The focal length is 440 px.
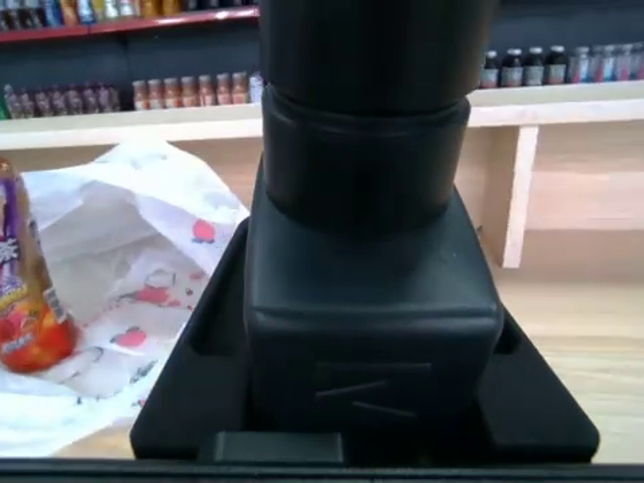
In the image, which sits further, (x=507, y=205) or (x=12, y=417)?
(x=507, y=205)

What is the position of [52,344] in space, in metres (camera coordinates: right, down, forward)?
(-0.253, 0.097, 0.411)

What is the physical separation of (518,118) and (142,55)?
2.007 m

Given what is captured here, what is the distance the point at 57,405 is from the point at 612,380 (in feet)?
1.463

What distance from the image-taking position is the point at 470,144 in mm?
558

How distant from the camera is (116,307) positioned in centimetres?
48.8

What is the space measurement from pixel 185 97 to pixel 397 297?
206.4 centimetres

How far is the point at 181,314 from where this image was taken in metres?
0.477

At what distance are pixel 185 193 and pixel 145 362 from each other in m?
0.163

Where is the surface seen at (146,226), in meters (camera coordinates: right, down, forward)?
(-0.214, -0.019, 0.538)

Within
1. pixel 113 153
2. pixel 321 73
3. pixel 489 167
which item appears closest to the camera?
pixel 321 73

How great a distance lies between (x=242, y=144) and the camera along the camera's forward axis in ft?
1.982

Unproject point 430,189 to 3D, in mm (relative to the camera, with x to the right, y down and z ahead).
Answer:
(18, -8, 73)

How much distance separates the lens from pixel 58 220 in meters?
0.496

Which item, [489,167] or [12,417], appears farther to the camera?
[489,167]

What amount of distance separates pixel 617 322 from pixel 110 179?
0.499 metres

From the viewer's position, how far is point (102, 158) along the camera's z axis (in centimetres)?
45.9

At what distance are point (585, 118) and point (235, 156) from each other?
41.7cm

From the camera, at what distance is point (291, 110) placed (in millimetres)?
67

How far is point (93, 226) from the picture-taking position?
0.533 meters

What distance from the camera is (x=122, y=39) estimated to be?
1982 mm

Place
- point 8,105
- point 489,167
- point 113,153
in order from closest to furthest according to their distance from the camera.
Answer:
point 113,153
point 489,167
point 8,105

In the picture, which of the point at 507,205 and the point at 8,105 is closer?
the point at 507,205
